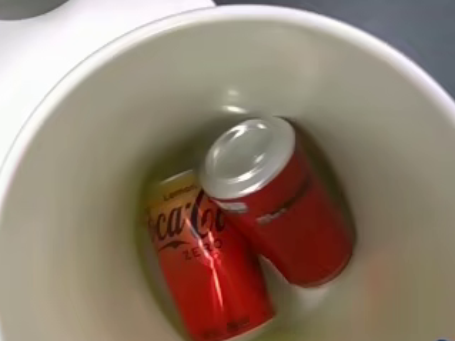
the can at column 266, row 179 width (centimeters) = 6.0
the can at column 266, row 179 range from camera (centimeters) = 33.8
